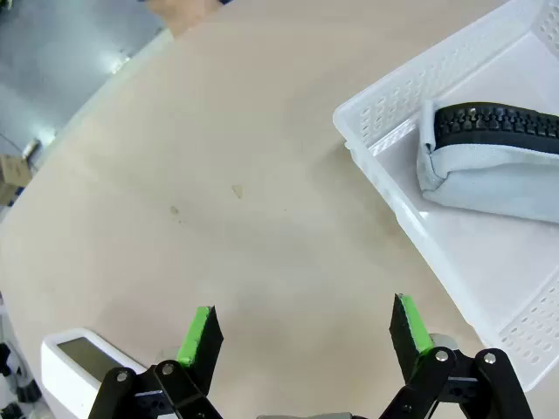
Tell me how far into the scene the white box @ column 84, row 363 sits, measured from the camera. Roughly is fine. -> ~22 cm.
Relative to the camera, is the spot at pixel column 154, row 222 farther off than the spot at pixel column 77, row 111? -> No.
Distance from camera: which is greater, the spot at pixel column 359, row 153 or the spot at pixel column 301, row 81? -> The spot at pixel column 301, row 81.
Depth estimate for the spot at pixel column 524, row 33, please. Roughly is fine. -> ~22 cm.
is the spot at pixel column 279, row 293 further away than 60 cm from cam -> No.
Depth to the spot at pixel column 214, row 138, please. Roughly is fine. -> ~27 cm.
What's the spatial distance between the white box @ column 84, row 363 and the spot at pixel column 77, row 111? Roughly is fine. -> ~186 cm.
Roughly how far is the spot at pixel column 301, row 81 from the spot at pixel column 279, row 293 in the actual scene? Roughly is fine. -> ~18 cm.
